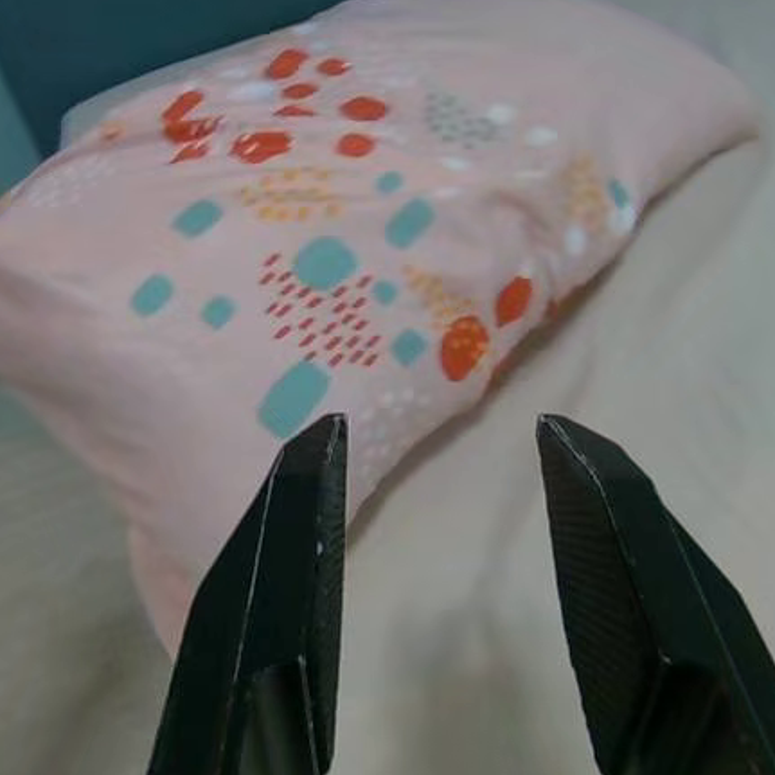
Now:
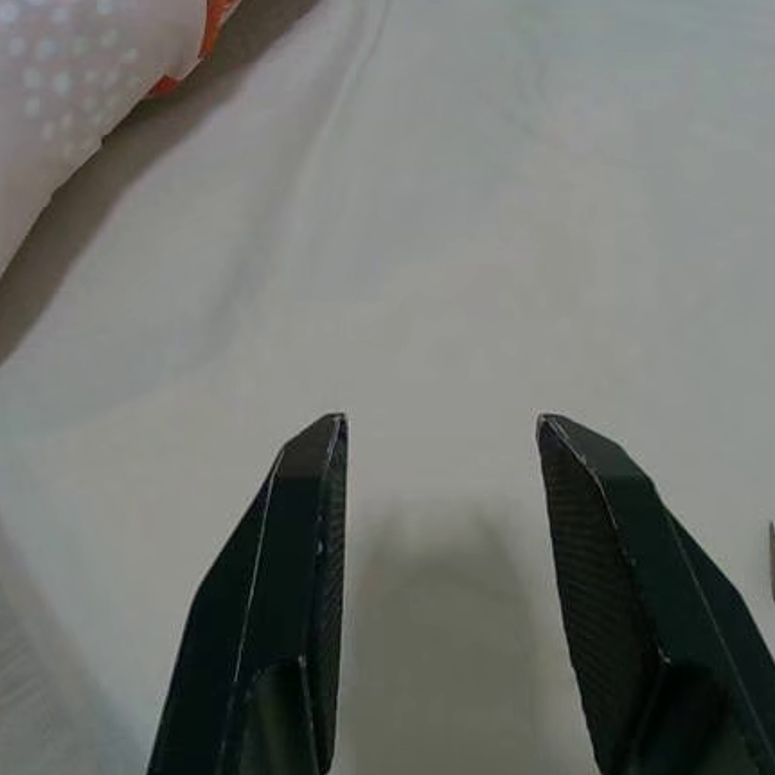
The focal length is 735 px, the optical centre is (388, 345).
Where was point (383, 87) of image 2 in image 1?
[610, 431]
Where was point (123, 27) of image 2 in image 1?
[434, 411]
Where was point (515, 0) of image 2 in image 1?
[728, 357]
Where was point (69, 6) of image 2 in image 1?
[403, 405]
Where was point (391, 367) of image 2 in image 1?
hidden
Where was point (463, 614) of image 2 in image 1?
out of view
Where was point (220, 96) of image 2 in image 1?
[477, 419]
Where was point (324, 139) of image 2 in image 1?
hidden
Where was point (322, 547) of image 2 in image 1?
on the gripper
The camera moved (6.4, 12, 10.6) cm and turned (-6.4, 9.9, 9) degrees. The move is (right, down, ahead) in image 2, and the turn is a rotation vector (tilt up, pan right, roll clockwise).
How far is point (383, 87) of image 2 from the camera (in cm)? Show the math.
In image 1: (610, 431)
Lens distortion: small
Without the rotation = (610, 431) rotated by (6.4, -9.9, -9) degrees = (481, 322)
Shift in y = 322 − 87 = 235 px
Pixels from centre = 322 − 345 = -23 px
Depth = (focal length × move down − pixels from centre × move ahead) / shift = (735 × 12 − (-23) × 10.6) / 235 = (8820 − (-243.8)) / 235 = 9063.8 / 235 = 38.6 cm
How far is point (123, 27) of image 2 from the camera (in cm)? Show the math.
In image 1: (434, 411)
Lens distortion: small
Without the rotation = (434, 411) rotated by (6.4, -9.9, -9) degrees = (310, 331)
Shift in y = 331 − 27 = 304 px
Pixels from centre = 331 − 345 = -14 px
Depth = (focal length × move down − pixels from centre × move ahead) / shift = (735 × 12 − (-14) × 10.6) / 304 = (8820 − (-148.4)) / 304 = 8968.4 / 304 = 29.5 cm
